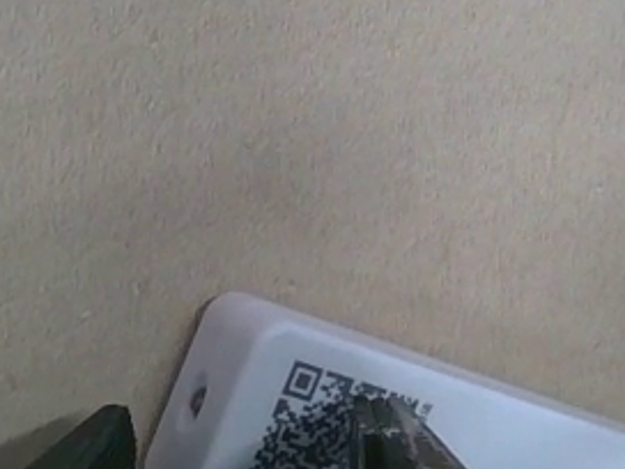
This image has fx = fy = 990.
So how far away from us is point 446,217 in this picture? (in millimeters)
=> It's roughly 181 mm from the lens.
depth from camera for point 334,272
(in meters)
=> Looks like 0.171 m.
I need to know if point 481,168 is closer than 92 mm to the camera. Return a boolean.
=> false
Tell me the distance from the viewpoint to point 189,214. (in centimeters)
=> Roughly 15.6 cm.
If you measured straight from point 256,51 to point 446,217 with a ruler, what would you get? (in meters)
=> The distance is about 0.049 m.
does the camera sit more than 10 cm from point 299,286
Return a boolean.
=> true
